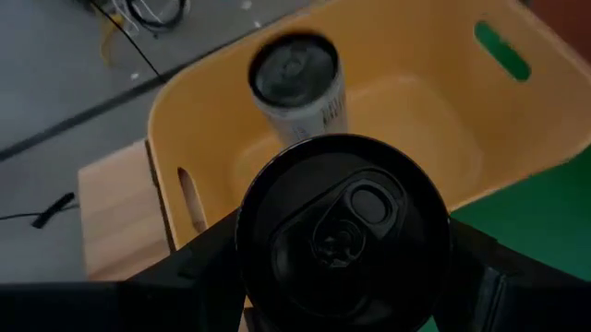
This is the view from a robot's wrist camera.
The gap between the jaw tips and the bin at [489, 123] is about 9.1 in.
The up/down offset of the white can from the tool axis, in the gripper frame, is 1.8 in up.
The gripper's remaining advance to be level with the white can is 3.1 in.
